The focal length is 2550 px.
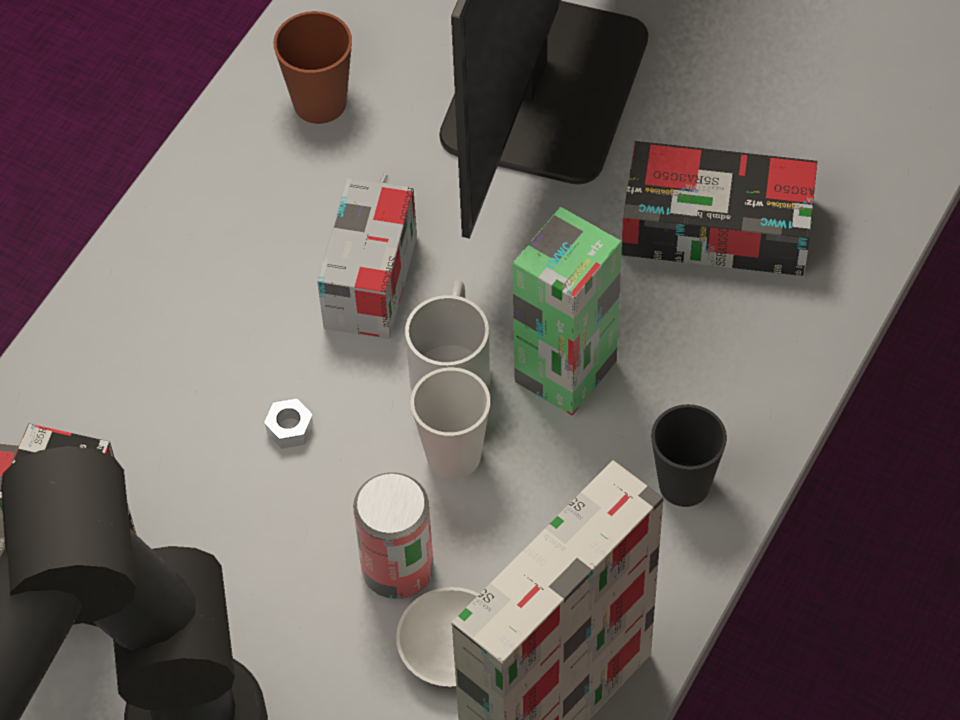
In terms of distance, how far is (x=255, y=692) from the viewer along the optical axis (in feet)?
7.257

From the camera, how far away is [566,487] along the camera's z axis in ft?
7.725

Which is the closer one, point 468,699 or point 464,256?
point 468,699

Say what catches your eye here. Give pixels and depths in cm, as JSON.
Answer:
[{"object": "nut", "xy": [283, 414], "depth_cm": 239.2}]

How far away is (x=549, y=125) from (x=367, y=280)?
0.987ft

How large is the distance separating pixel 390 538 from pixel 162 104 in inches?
55.85

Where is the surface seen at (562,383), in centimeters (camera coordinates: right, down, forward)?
(7.6, 2.2, 235.8)

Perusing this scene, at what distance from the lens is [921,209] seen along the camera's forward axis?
2.514 metres

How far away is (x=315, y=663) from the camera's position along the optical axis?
7.429ft

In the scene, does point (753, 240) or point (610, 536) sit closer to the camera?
point (610, 536)

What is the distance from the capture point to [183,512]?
234.9 cm

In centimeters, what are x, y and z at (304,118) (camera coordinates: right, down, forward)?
(-17.8, -24.5, 258.6)

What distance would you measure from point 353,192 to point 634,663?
53.7 centimetres

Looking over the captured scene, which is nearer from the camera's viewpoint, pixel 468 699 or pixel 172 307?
pixel 468 699

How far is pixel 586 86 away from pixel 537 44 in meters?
0.125

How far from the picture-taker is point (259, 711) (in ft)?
7.226

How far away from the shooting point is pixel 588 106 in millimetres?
2579

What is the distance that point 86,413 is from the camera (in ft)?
7.903
